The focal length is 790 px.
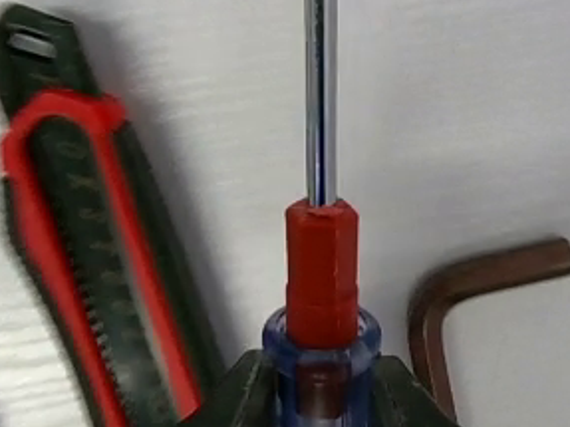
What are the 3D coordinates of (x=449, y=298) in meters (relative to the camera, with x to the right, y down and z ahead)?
(0.038, 0.020, 0.176)

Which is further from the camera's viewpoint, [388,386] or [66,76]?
[66,76]

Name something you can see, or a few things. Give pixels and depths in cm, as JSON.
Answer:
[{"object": "adjacent hex key", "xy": [487, 284], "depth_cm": 17.4}, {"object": "blue-handled screwdriver", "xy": [320, 284], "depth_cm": 12.0}]

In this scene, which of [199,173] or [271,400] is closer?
[271,400]

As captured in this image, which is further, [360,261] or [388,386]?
[360,261]

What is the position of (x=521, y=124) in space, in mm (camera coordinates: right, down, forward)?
(51, -19, 168)

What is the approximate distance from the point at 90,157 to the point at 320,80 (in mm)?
56

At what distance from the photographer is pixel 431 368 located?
0.599 feet

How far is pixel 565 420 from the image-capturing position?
0.628 ft

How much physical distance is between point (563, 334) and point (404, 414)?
3.69 inches

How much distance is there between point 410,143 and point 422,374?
5.6 centimetres

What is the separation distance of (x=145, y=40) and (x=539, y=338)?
0.113 metres

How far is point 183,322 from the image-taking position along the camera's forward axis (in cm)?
16.9

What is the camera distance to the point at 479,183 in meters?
0.172

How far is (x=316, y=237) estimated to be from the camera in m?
0.118

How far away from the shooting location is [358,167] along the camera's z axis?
17.2 centimetres

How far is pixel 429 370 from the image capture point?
0.183 metres

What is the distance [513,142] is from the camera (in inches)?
6.66
